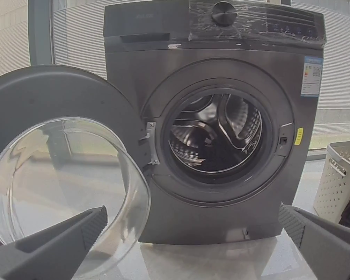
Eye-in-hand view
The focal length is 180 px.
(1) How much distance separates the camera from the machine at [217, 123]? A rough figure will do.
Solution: 764 mm.
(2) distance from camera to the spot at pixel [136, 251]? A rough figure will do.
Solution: 683 mm.
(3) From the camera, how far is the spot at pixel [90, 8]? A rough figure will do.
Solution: 913 mm.
